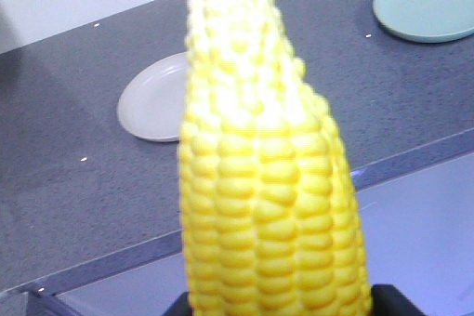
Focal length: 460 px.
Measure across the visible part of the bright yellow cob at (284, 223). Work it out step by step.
Physical size ~ 3.9 cm
Edges: (182, 236), (359, 214)
Apparent size = sqrt((359 - 182)**2 + (236 - 214)**2) = 178 px
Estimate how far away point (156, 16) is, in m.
0.900
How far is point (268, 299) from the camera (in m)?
0.091
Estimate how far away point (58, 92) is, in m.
0.823
